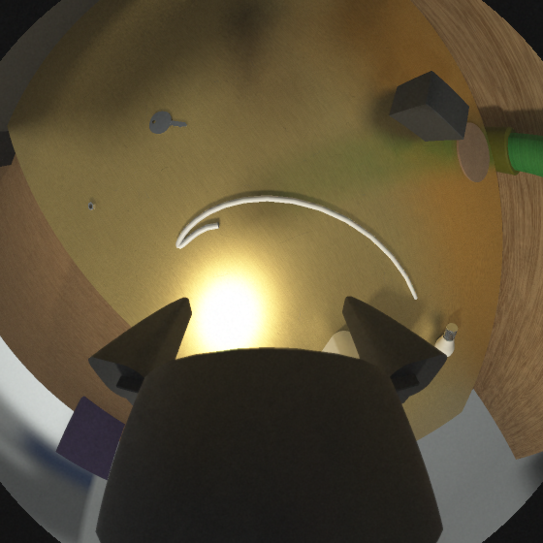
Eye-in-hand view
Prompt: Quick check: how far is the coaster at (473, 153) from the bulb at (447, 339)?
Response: 32.5 centimeters

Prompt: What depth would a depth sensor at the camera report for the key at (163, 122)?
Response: 16.1 centimeters

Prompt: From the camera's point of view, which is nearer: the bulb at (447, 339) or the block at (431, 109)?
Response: The block

